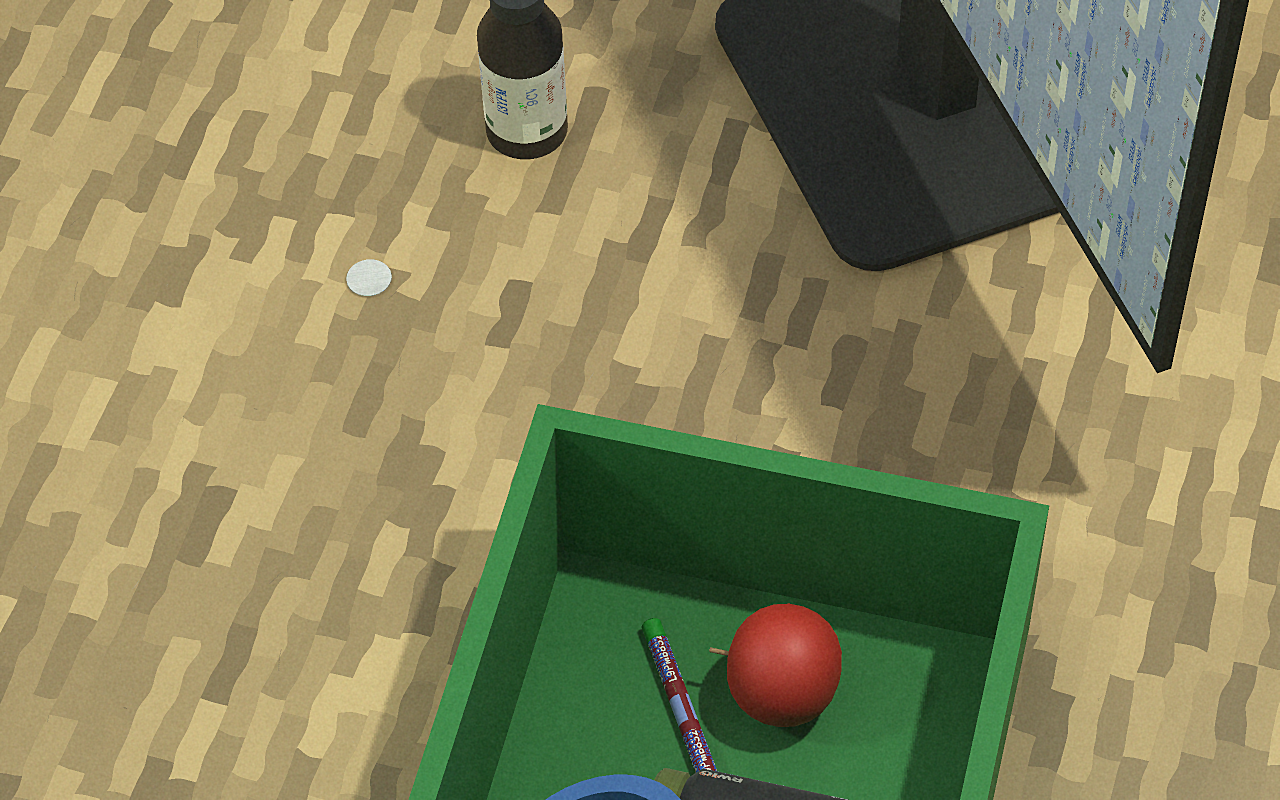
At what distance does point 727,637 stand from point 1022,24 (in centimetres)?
35.1

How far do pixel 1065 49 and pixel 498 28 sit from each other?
34.5 centimetres

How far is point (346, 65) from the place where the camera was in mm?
1851

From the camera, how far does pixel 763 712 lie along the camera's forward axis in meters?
1.558

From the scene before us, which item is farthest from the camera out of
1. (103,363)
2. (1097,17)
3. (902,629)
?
(103,363)

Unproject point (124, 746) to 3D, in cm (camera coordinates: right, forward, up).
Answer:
(-26.4, 159.7, -17.8)

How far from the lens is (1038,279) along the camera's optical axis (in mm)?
1752

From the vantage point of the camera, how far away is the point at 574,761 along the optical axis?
1.583 m

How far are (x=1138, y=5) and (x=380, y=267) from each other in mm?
508

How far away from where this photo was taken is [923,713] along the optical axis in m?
1.595

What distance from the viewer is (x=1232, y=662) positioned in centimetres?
161.1

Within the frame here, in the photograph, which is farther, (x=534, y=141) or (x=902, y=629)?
(x=534, y=141)

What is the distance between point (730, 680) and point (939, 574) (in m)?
0.119

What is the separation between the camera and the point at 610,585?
5.385 ft

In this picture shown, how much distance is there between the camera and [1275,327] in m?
1.730

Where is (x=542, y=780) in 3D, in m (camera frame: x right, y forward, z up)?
(-0.049, 1.578, -0.193)

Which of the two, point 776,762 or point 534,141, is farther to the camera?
point 534,141
